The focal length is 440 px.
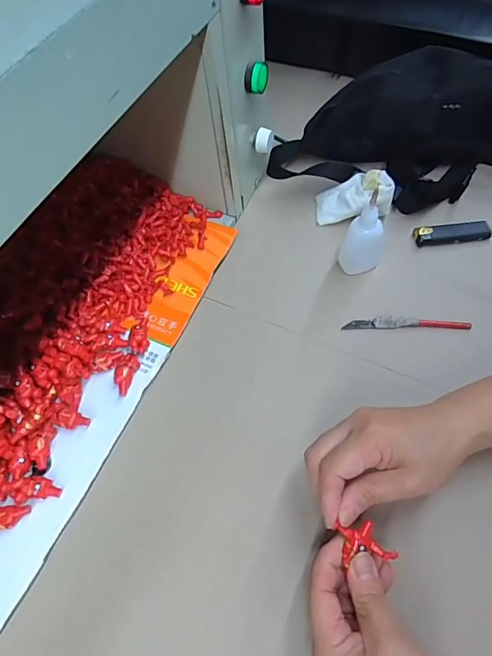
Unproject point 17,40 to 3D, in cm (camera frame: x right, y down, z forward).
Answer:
(-10.8, -13.6, 20.5)

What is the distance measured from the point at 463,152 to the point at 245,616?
0.530 metres

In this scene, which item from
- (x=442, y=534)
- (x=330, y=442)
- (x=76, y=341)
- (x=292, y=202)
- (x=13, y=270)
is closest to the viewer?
(x=330, y=442)

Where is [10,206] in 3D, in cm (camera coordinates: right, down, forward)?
(-11.5, -6.0, 21.4)

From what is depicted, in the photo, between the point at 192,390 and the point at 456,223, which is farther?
the point at 456,223

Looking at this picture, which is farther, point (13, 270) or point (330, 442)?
point (13, 270)

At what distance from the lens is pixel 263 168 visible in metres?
0.531

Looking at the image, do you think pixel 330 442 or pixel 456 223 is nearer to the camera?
pixel 330 442

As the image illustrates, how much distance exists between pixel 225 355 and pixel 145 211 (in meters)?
0.184

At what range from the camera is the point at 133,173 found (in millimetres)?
490

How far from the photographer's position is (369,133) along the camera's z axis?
508 mm

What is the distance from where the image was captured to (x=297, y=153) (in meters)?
0.550

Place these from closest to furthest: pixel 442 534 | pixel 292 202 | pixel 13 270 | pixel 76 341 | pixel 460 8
pixel 442 534 → pixel 76 341 → pixel 13 270 → pixel 292 202 → pixel 460 8

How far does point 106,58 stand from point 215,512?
1.092 feet

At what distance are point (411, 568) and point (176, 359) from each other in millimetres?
260

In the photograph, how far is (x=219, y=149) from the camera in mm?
423

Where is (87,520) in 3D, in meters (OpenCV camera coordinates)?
(-0.125, 0.152, 0.354)

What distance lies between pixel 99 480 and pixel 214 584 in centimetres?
12.3

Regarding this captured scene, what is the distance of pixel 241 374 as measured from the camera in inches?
16.67

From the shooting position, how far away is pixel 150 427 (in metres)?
0.395

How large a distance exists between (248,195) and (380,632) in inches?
17.38

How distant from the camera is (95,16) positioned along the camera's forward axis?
225 millimetres

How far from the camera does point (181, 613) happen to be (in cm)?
32.8
